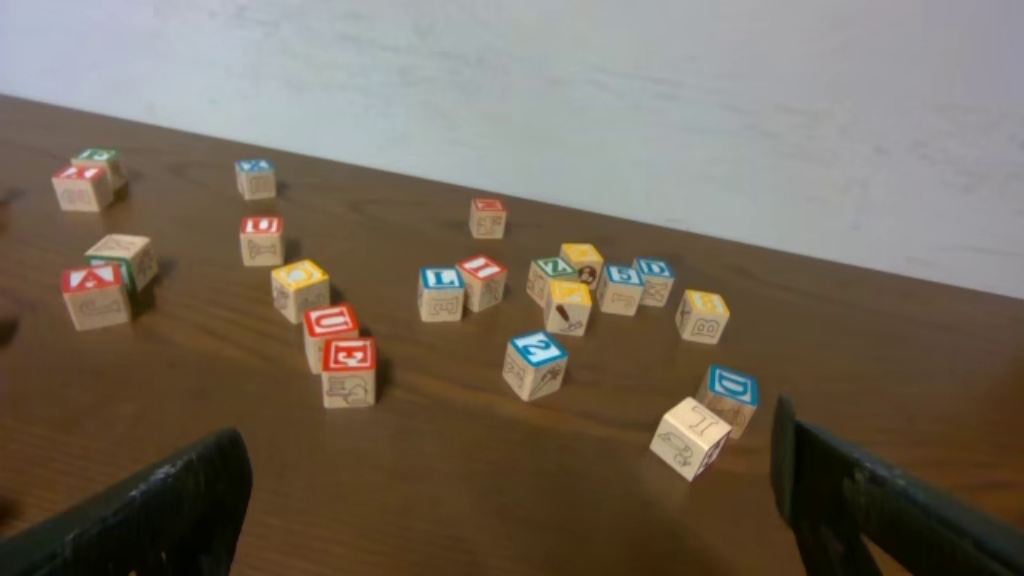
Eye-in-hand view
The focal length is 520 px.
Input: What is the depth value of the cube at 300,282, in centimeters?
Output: 36.0 centimeters
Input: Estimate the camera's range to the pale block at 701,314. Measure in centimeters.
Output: 41.2 centimeters
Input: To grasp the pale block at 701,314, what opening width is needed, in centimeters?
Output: 3.8 centimeters
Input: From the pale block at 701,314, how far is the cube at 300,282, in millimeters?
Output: 304 millimeters
